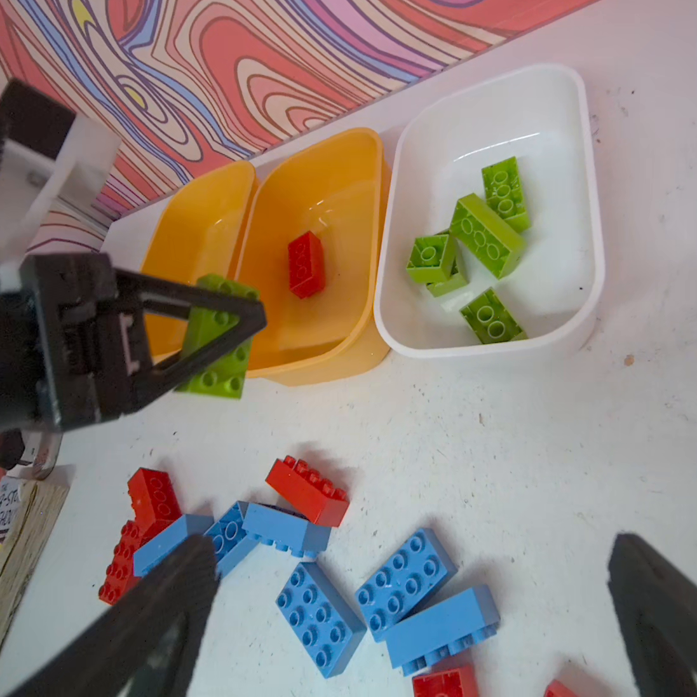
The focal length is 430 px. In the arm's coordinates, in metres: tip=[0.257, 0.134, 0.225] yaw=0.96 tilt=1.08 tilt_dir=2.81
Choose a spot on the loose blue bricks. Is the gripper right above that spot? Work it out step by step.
Loose blue bricks: pixel (401, 584)
Where the gripper would land: (566, 577)
Error right in the picture ≈ -0.102 m
Error up in the picture ≈ -0.002 m
Picture right, in the arm's axes = (cos(yaw), sin(yaw)) = (cos(0.96), sin(0.96)) = (0.574, 0.819)
Picture up, in the arm's axes = (-sin(yaw), cos(yaw)) = (-0.819, 0.574)
Move = error right × picture right + error up × picture up = -0.102 × (0.574, 0.819) + (-0.002) × (-0.819, 0.574) = (-0.057, -0.085) m
Goal = tip + move = (0.257, 0.134) + (-0.057, -0.085) = (0.200, 0.049) m
Length of the move = √((-0.057)² + (-0.085)²) = 0.102 m
Lined up (within 0.02 m)? 0.102 ≥ 0.02, so no
